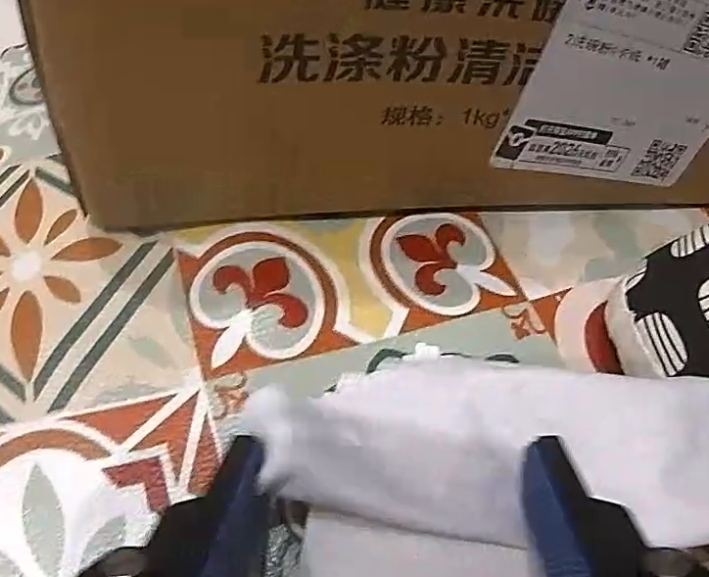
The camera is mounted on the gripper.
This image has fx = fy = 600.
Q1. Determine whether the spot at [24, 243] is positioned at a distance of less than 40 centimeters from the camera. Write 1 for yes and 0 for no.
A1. 1

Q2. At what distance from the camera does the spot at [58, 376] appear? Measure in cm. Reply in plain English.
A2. In camera coordinates, the spot at [58, 376] has a depth of 13 centimeters.

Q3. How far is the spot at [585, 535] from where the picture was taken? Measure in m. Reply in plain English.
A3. The depth of the spot at [585, 535] is 0.08 meters.

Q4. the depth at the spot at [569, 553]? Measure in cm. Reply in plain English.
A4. The camera sees the spot at [569, 553] at a depth of 8 centimeters.

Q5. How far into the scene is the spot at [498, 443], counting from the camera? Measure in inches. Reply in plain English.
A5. The z-distance from the camera to the spot at [498, 443] is 5 inches.

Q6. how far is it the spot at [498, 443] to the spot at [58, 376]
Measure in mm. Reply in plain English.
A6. The distance from the spot at [498, 443] to the spot at [58, 376] is 104 millimeters.

